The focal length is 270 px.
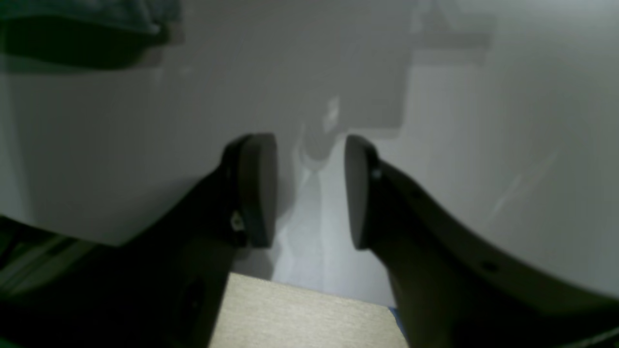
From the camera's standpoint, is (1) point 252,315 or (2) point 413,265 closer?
(2) point 413,265

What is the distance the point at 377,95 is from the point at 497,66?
6.4 centimetres

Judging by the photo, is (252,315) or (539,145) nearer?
(539,145)

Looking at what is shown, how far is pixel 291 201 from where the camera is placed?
0.502 ft

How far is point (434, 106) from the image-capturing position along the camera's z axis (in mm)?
140

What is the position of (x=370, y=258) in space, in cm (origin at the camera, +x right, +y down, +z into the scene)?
(3.7, 5.3, 16.6)

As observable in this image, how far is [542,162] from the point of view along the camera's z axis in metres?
0.152

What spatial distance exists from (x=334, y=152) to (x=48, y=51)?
0.148m

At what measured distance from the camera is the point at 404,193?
75 millimetres

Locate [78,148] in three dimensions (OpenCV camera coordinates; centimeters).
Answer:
(-12.2, -1.4, 13.8)

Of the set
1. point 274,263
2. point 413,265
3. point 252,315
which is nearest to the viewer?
point 413,265

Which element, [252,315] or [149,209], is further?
[252,315]

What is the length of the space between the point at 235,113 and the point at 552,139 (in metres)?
0.177

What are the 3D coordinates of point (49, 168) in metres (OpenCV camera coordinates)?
(-0.141, -0.003, 0.141)

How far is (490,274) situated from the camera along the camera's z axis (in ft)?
0.166

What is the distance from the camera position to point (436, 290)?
0.203ft

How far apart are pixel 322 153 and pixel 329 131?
12 mm

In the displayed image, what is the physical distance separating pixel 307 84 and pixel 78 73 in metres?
0.112

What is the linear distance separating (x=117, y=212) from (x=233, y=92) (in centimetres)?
9.6

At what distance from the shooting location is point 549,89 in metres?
0.140

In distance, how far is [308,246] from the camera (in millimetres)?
162

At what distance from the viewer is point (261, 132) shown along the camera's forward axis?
141 millimetres

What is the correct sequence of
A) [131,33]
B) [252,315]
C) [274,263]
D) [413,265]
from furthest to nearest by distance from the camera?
[252,315] > [274,263] > [131,33] > [413,265]
